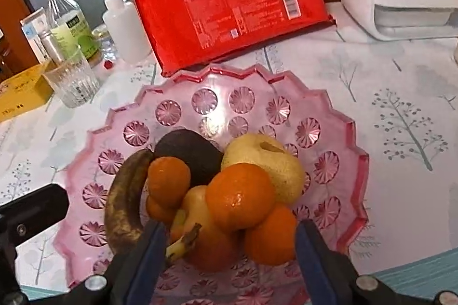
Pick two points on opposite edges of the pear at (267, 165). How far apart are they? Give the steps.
Physical span ≈ 7.0 cm
Opposite edges: (228, 144), (304, 185)
Span in pixels = √((304 − 228)² + (185 − 144)²) = 86 px
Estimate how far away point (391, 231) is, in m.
0.231
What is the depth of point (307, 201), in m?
0.240
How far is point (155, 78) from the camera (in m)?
0.455
